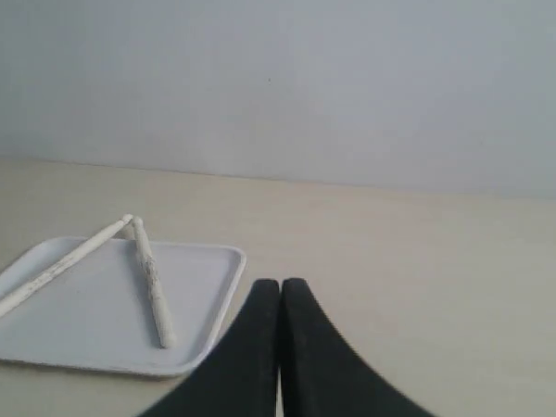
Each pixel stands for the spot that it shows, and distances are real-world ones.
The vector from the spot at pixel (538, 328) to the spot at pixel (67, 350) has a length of 41.9 centimetres.
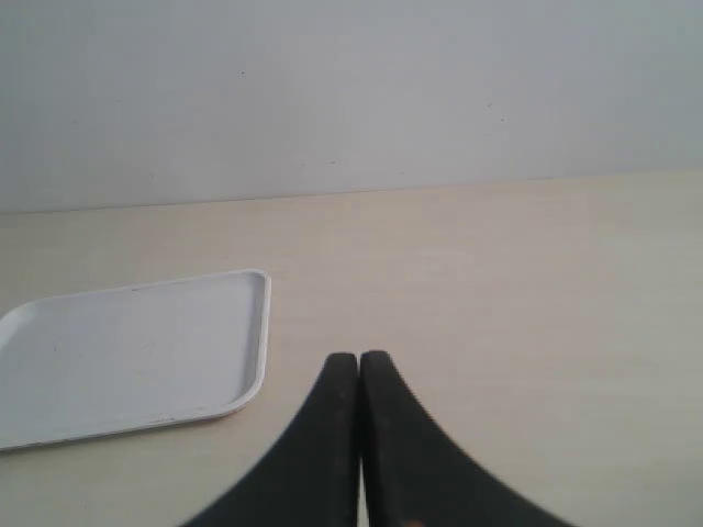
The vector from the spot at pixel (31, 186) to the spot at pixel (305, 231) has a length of 40.3 centimetres.
